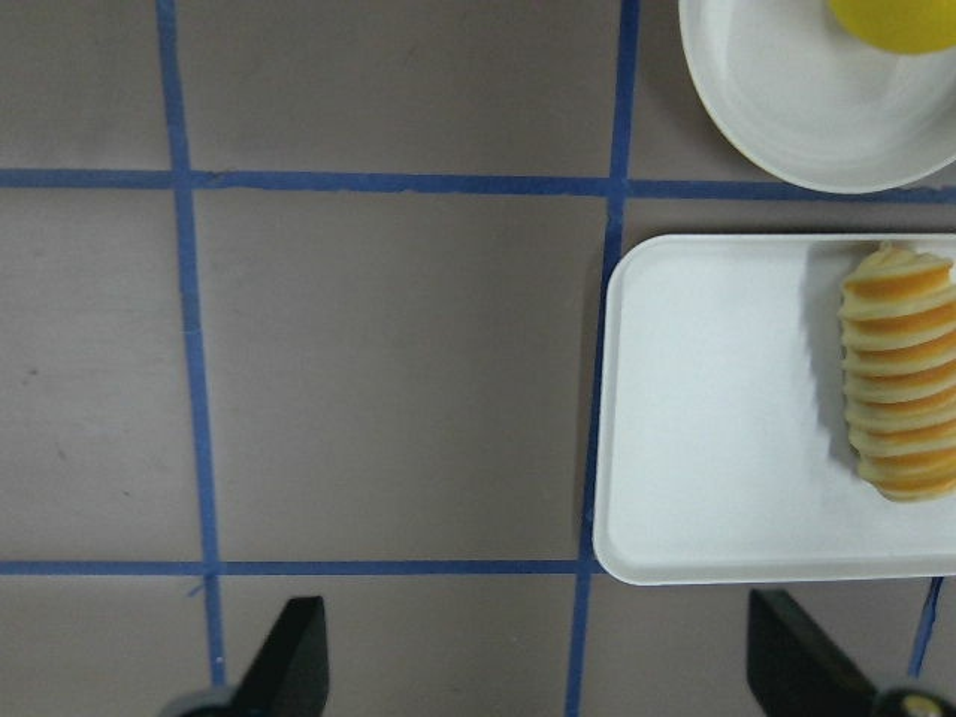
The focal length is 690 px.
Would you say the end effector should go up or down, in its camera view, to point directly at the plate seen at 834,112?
Looks like up.
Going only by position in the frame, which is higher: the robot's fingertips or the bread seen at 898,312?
The bread seen at 898,312 is higher in the frame.
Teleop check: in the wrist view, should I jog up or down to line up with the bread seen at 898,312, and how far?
Nudge it 5.8 cm up.
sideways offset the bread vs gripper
Approximately 21.1 cm to the right.
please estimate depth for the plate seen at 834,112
Depth: 37.9 cm.
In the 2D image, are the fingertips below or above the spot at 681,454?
The fingertips appear below the spot at 681,454 in the 2D image.
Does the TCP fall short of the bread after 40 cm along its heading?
No.
